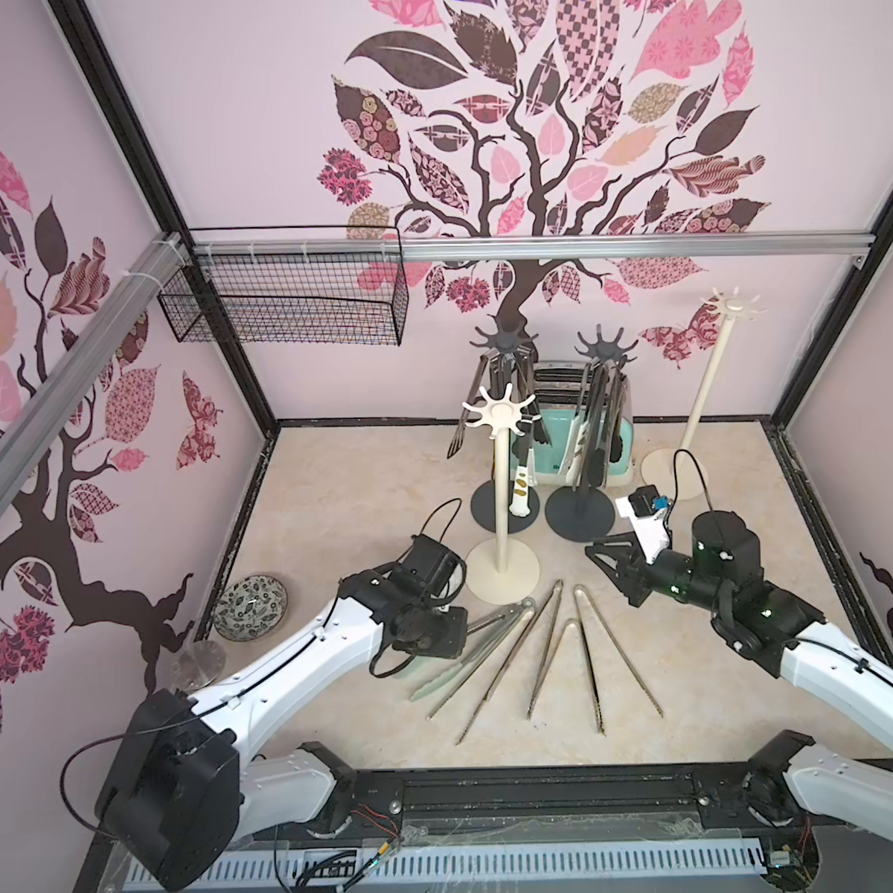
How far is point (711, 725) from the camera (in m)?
0.83
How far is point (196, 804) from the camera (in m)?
0.39
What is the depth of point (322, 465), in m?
1.16
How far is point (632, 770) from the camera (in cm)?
79.0
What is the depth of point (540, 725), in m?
0.83
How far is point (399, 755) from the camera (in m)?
0.80
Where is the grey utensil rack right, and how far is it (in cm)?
(586, 513), 107.1 cm
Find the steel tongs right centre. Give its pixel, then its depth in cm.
(578, 591), 96.6 cm
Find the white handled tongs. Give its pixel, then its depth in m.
(527, 475), 0.737 m
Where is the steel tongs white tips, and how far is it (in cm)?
(573, 459), 86.1 cm
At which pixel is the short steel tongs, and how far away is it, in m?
(572, 623), 0.927 m
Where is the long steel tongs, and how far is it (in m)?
(528, 611), 0.938 m
